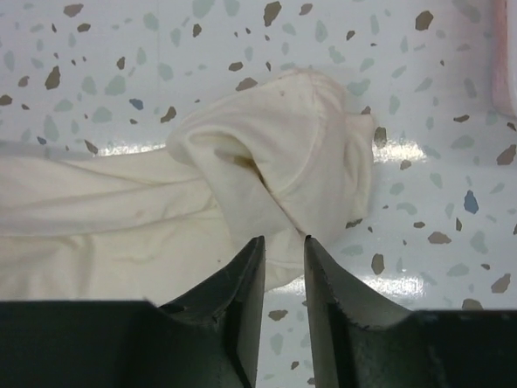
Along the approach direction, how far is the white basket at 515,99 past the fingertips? 10.5 cm
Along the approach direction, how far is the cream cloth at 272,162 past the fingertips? 9.3 cm
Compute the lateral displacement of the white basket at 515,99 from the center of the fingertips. 14.4 cm to the right
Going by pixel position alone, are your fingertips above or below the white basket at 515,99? below
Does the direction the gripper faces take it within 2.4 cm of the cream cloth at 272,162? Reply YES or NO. NO
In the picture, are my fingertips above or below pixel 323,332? above
